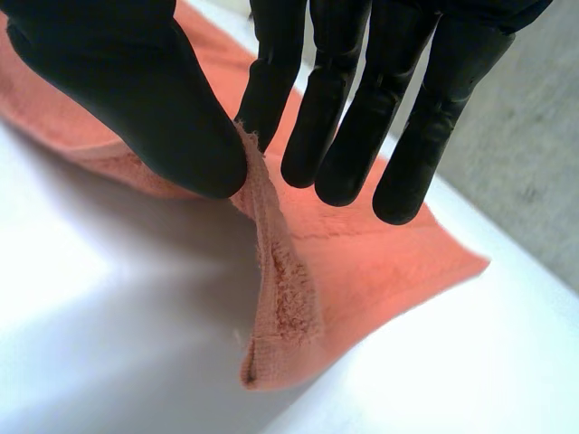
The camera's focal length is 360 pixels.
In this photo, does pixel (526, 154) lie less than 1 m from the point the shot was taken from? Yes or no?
yes
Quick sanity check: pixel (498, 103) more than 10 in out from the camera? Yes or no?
yes
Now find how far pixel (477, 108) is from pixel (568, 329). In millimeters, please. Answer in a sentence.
The straight-line distance between pixel (568, 329) and pixel (477, 108) is 375 mm.
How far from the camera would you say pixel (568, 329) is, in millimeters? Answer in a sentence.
Seen from the camera, pixel (568, 329) lies at a depth of 437 mm.
